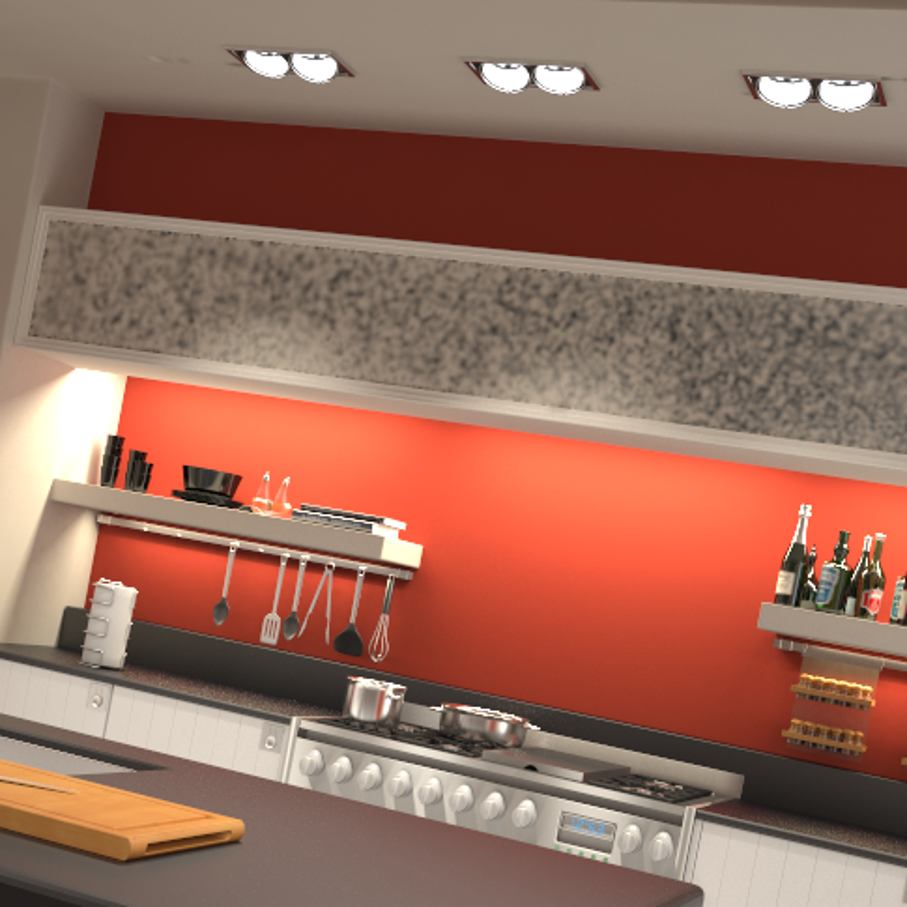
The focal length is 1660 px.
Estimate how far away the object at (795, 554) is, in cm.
523.9
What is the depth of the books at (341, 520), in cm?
592.7
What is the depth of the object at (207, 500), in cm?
621.2
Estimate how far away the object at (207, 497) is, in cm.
621.2
